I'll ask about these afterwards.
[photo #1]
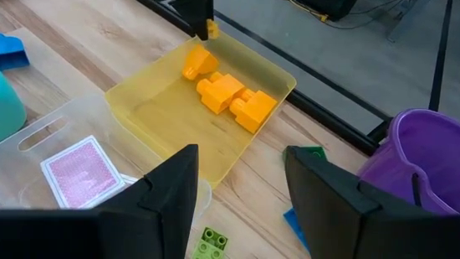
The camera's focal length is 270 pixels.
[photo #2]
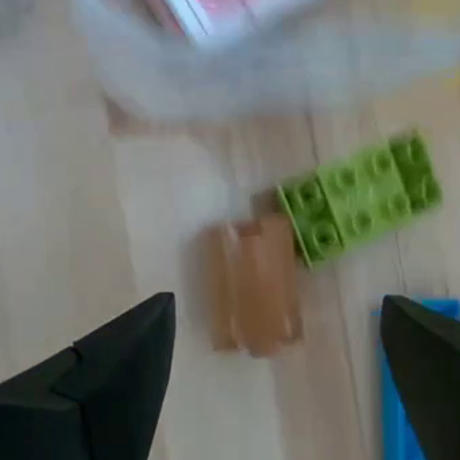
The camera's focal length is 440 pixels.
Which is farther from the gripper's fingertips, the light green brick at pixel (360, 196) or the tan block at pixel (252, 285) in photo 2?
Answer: the light green brick
